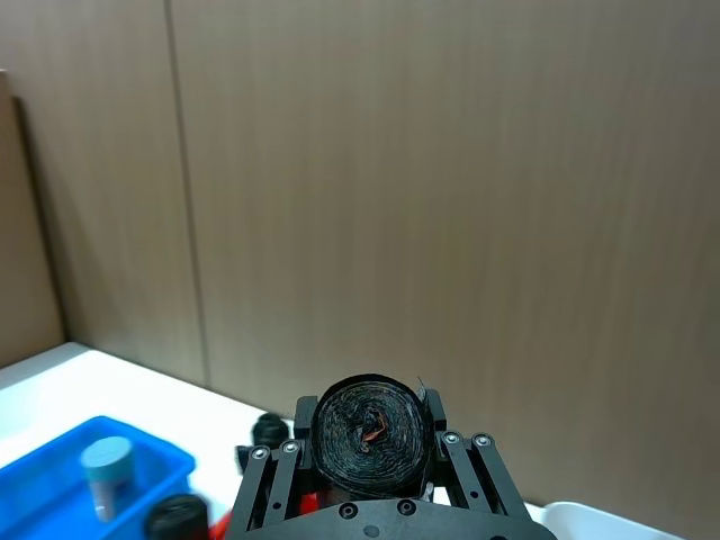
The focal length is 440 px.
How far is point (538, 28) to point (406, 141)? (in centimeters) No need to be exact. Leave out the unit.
16
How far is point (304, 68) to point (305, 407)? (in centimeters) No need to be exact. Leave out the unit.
46
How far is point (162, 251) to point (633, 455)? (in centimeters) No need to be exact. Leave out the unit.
69
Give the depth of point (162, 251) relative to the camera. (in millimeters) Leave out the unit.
714
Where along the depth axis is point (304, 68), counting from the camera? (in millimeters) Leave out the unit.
513
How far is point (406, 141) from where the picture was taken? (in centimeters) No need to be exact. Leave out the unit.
48
